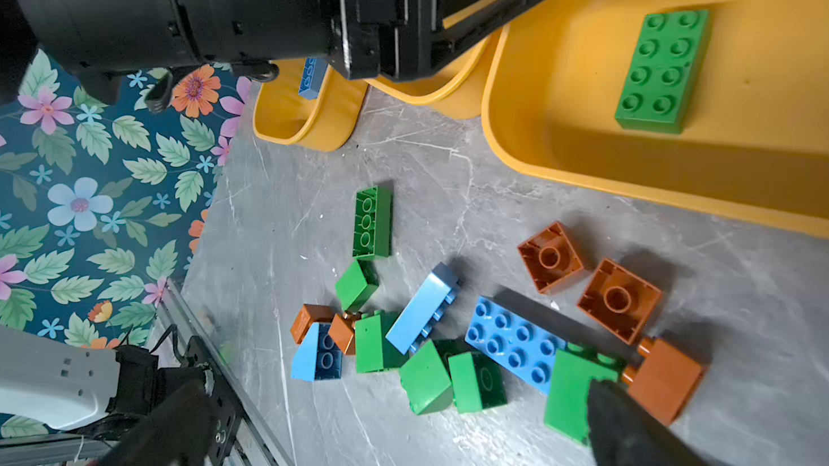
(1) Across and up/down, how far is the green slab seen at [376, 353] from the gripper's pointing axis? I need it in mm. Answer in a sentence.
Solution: To line the gripper up with the green slab seen at [376, 353] in its own frame, it should move 11 mm to the left and 163 mm down.
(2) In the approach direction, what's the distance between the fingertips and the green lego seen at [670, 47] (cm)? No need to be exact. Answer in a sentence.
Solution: The gripper's remaining advance to be level with the green lego seen at [670, 47] is 16 cm.
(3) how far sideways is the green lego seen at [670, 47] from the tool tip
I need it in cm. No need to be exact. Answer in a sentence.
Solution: To be in line with the green lego seen at [670, 47], the fingertips should slide 16 cm to the right.
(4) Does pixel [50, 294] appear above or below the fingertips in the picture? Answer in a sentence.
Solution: In the picture, pixel [50, 294] is above the fingertips.
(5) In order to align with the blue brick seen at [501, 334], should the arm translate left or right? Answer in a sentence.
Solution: To center on the blue brick seen at [501, 334], the arm must translate right.
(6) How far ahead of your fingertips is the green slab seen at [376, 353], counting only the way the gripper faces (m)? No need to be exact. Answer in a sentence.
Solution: Counting only the direction the gripper points, the green slab seen at [376, 353] is ahead of the jaw tips by 0.15 m.
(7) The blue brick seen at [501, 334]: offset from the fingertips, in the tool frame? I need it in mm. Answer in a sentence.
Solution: Using the gripper's own axes, the move from the fingertips to the blue brick seen at [501, 334] is 73 mm to the right, 109 mm down and 118 mm forward.
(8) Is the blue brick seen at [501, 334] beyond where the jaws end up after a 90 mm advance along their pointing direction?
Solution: Yes
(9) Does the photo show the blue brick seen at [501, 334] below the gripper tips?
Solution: No.
